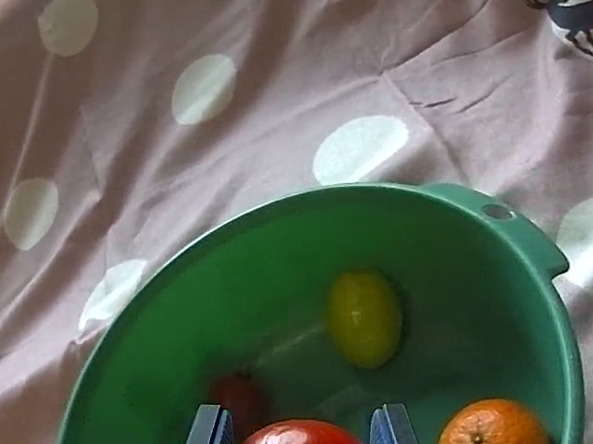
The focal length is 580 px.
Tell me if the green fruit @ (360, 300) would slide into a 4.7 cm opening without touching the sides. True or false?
True.
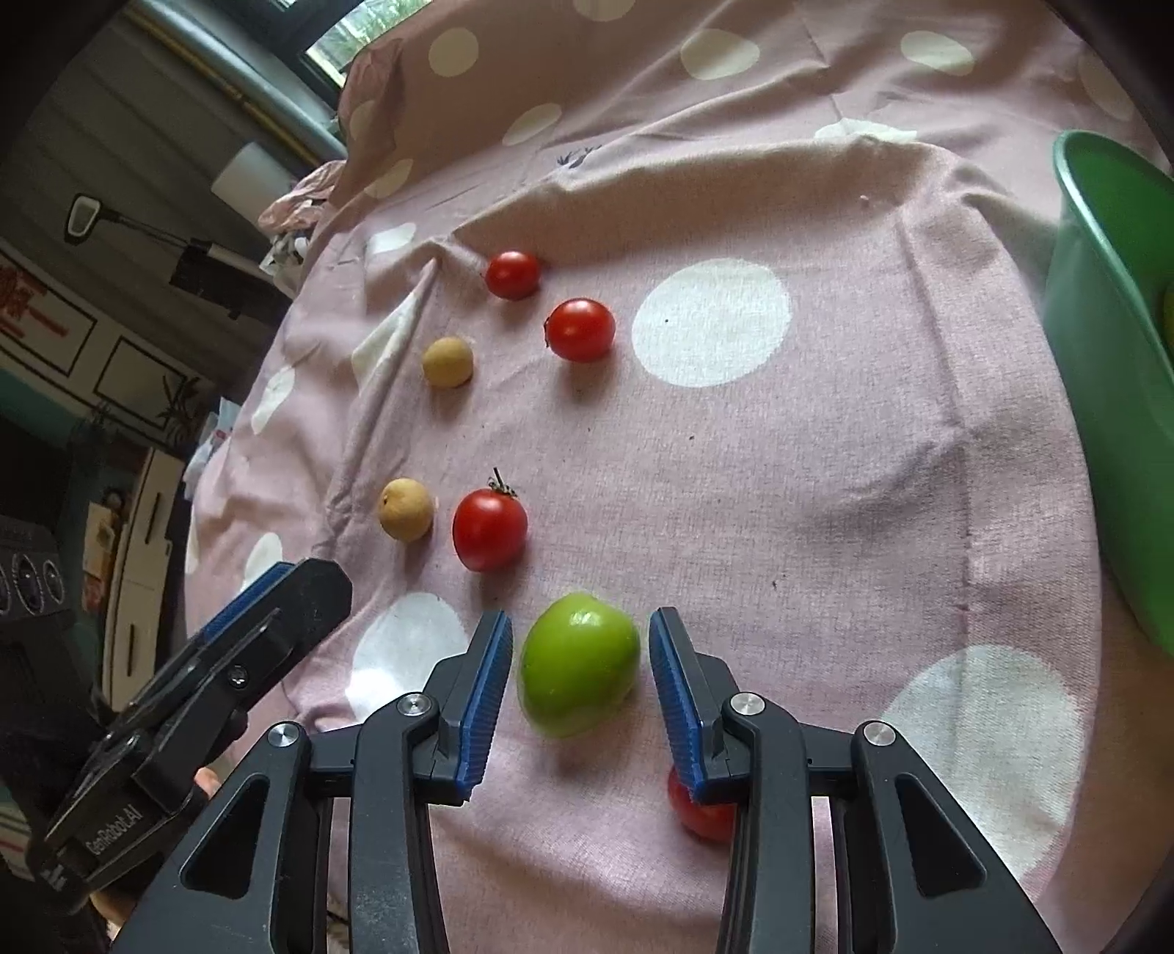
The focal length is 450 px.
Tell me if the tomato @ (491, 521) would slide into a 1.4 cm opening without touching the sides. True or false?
False.
